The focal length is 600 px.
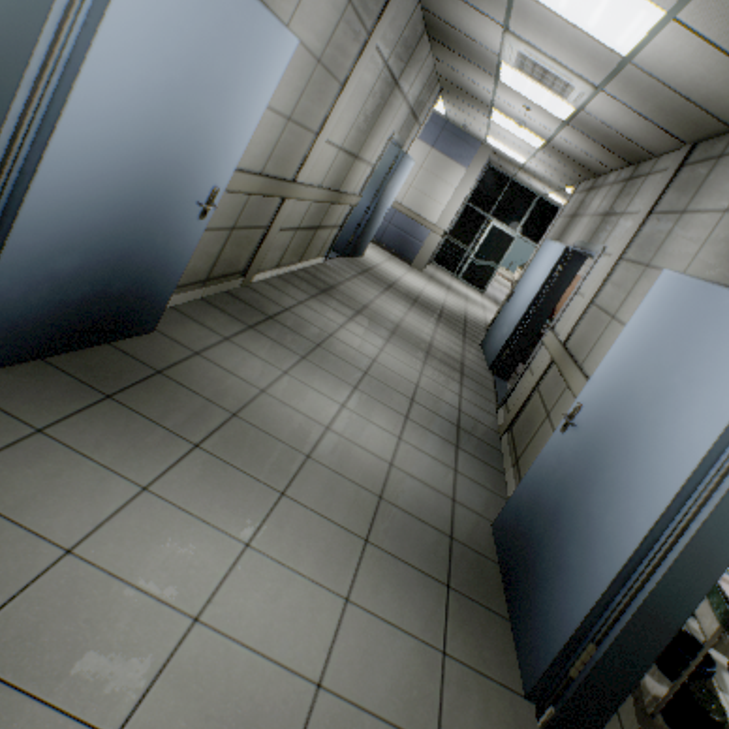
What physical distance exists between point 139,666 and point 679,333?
2.70 metres

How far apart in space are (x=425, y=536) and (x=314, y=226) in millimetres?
4902

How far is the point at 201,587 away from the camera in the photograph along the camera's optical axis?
2436mm

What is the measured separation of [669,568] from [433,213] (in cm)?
1247

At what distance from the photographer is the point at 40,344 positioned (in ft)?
10.3

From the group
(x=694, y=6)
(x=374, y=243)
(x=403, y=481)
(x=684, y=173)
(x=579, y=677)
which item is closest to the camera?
(x=579, y=677)

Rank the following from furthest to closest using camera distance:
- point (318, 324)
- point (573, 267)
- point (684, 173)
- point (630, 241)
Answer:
point (573, 267), point (318, 324), point (630, 241), point (684, 173)

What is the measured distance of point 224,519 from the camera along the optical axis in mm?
2846

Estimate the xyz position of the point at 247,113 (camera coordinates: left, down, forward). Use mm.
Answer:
(640, -1430, 3490)

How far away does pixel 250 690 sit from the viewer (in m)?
2.13

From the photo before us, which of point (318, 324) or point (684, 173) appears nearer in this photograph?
point (684, 173)

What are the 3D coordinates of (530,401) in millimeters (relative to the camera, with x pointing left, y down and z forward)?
(-1637, 350, 5675)

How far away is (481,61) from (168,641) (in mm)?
6658

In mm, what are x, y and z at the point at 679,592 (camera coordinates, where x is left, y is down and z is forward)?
(-1279, 923, 2310)

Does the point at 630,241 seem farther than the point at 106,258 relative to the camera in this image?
Yes

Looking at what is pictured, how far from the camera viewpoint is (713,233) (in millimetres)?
3575

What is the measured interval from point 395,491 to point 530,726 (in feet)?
5.18

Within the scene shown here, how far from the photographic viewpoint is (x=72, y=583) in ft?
7.21

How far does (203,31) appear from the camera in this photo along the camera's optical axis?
2768 millimetres

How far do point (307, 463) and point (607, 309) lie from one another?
2898mm

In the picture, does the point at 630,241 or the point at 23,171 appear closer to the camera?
the point at 23,171

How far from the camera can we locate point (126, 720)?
6.13 ft

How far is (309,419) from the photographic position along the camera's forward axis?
13.7 feet
